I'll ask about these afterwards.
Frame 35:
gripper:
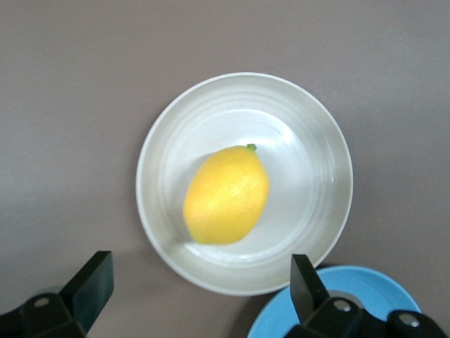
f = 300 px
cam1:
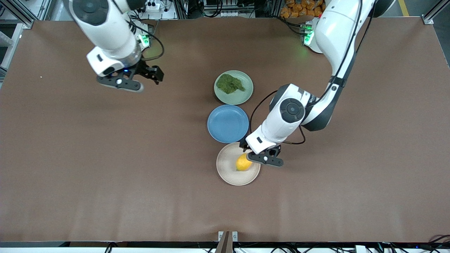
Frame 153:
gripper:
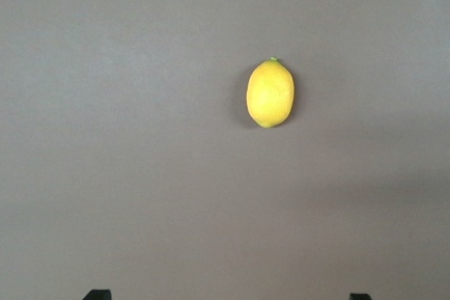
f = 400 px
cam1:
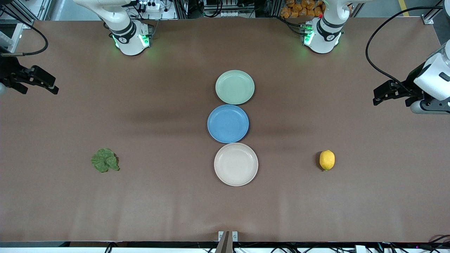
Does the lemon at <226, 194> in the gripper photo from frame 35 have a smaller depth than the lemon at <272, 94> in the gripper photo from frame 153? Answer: yes
